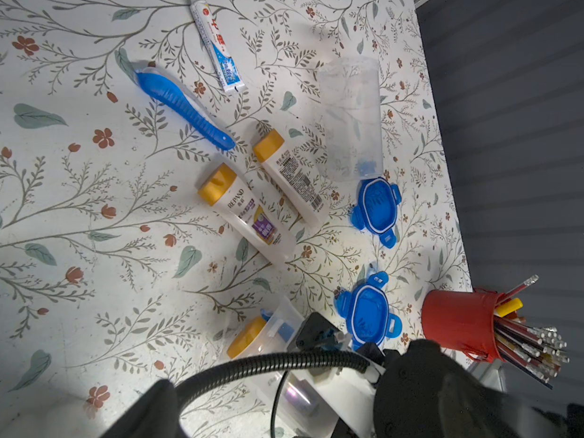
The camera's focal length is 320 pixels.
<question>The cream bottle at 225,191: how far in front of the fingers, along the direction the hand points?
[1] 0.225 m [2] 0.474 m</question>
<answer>1</answer>
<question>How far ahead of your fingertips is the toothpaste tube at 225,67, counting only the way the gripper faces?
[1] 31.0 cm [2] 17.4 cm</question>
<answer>1</answer>
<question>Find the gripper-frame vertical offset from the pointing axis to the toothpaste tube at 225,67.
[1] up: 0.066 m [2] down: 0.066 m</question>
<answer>1</answer>
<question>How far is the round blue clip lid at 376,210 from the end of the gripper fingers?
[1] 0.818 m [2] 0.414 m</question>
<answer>2</answer>
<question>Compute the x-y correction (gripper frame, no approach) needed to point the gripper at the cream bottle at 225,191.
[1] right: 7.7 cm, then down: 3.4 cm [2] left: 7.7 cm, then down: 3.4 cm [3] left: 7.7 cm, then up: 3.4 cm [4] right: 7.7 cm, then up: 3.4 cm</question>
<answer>2</answer>
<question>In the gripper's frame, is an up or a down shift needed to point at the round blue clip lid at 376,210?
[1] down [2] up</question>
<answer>1</answer>
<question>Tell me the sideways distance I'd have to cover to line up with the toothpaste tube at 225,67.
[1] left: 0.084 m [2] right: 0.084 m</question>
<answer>1</answer>
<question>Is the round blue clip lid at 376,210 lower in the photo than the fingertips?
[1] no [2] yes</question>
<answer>1</answer>
